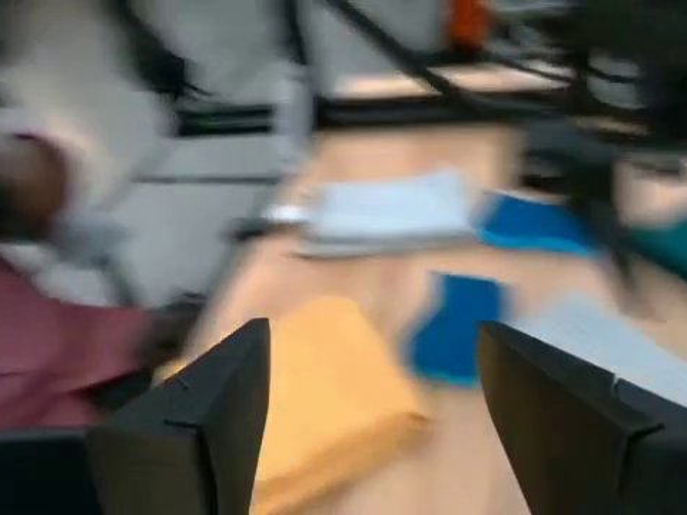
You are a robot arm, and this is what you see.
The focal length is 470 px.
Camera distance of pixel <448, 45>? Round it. 249 cm
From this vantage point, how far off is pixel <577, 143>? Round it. 22 cm
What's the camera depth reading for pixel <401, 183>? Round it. 53 cm
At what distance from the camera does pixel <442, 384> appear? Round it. 36 cm
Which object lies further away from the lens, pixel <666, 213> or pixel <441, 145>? pixel <441, 145>
